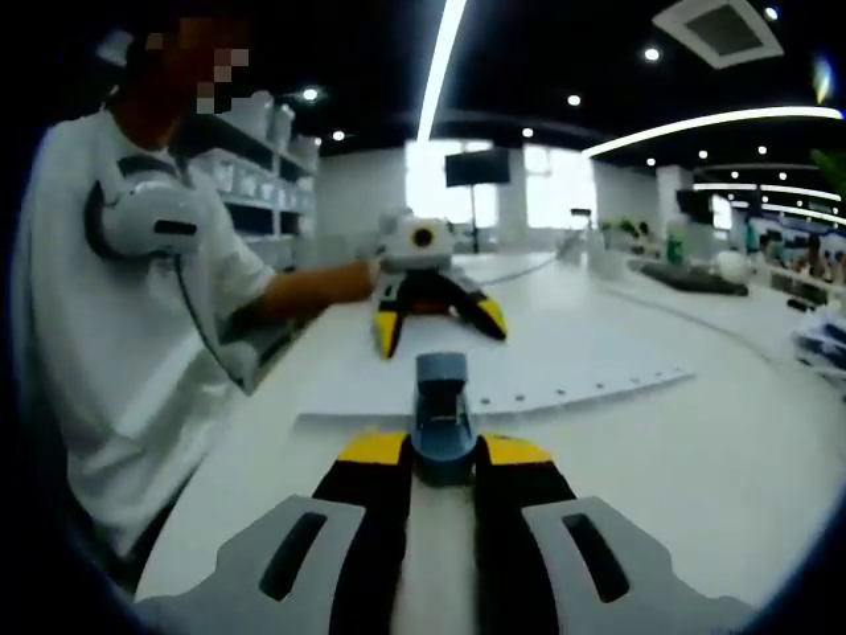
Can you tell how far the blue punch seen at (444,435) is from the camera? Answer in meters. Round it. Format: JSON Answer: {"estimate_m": 0.11}
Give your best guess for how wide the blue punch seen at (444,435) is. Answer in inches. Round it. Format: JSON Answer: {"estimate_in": 1}
